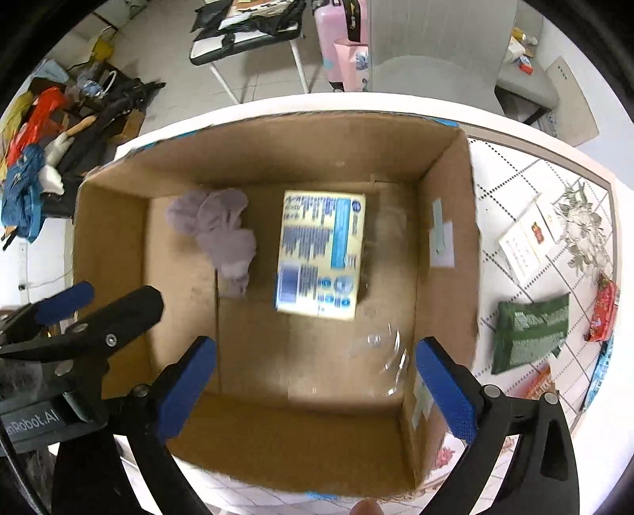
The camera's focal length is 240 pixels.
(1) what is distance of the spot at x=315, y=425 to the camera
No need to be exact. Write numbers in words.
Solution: eight inches
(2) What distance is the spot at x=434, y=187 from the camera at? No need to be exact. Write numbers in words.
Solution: six inches
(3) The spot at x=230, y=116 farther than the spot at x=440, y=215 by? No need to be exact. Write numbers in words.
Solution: three inches
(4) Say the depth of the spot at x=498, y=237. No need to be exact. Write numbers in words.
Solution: eight inches
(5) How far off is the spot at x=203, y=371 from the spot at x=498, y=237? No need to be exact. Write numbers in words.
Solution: eleven inches
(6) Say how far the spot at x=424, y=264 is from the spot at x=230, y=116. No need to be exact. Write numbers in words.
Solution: ten inches
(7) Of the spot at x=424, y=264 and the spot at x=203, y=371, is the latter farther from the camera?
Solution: no
